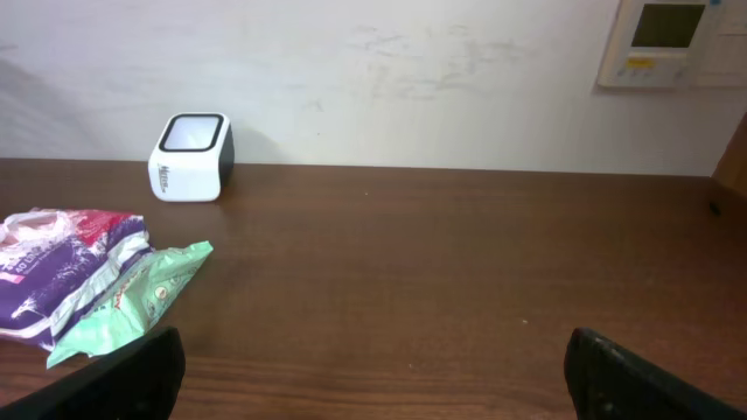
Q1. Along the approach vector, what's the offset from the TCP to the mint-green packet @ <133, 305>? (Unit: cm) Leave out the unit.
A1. 16.3

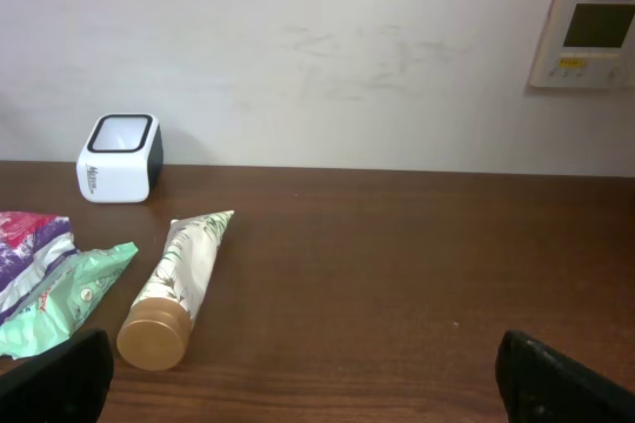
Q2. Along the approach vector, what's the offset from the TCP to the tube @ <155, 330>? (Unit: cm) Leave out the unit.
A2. 13.6

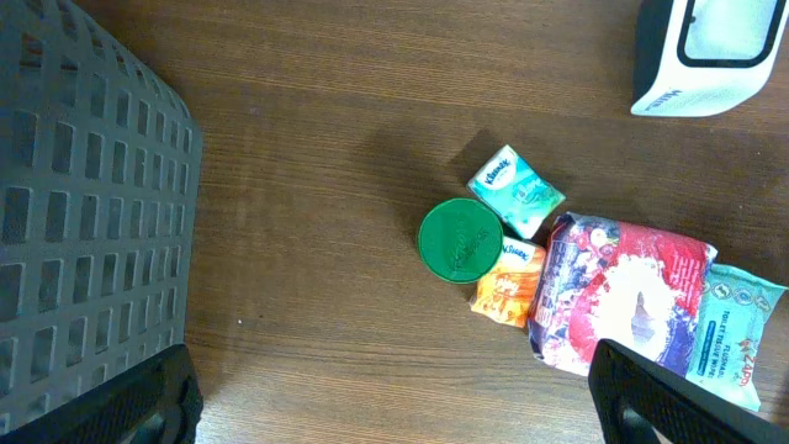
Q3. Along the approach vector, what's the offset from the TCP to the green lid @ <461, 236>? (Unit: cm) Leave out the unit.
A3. 20.3

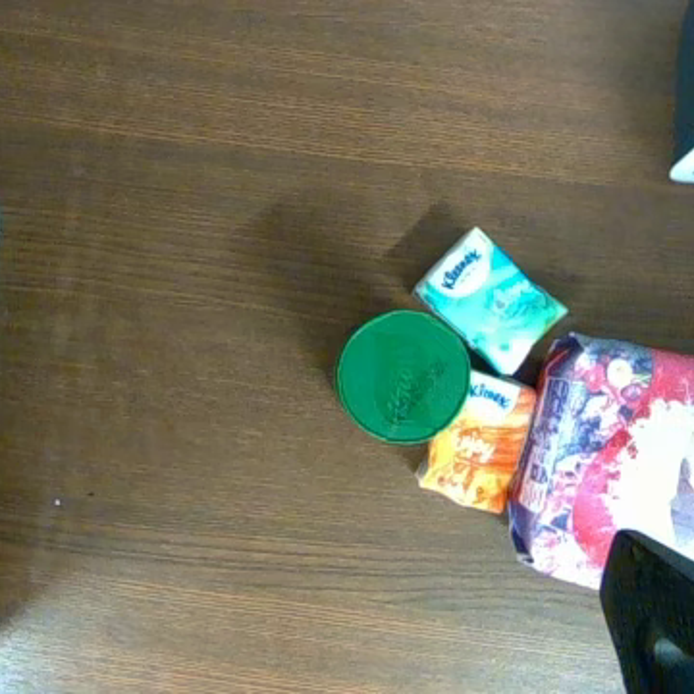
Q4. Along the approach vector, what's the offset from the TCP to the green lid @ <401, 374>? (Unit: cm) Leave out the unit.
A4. 20.2

